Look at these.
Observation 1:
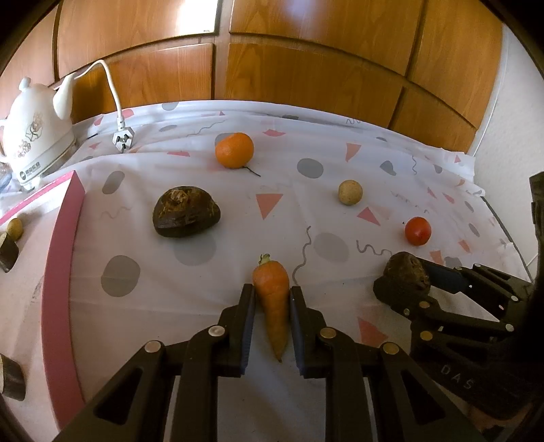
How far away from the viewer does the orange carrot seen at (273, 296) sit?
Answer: 4.4in.
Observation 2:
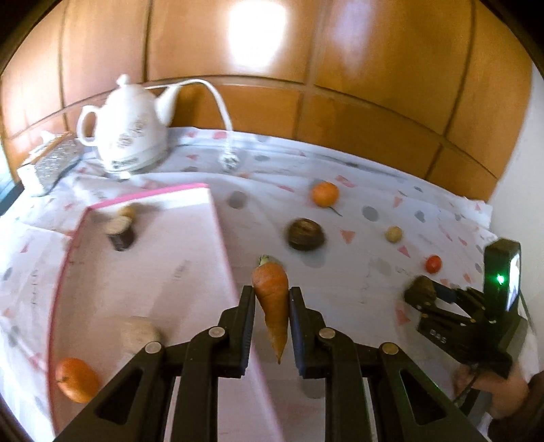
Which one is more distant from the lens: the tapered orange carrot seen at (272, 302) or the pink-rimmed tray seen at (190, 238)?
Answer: The pink-rimmed tray.
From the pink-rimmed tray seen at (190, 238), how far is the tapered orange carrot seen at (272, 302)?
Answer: 5.9in.
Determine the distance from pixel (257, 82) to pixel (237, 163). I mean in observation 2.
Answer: 7.6in.
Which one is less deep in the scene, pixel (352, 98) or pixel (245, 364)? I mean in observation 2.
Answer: Pixel (245, 364).
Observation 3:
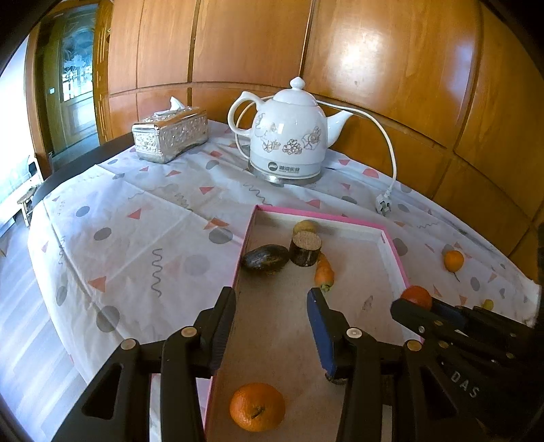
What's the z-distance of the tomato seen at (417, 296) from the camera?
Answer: 5.1in.
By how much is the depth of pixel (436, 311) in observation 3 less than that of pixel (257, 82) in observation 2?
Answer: 8.9in.
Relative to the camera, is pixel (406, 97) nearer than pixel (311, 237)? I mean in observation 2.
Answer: No.
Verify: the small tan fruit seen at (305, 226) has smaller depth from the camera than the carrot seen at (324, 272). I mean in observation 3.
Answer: No.
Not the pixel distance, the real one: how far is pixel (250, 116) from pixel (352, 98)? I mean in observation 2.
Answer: 9.0in.
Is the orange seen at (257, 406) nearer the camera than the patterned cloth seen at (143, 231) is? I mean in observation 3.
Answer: Yes.
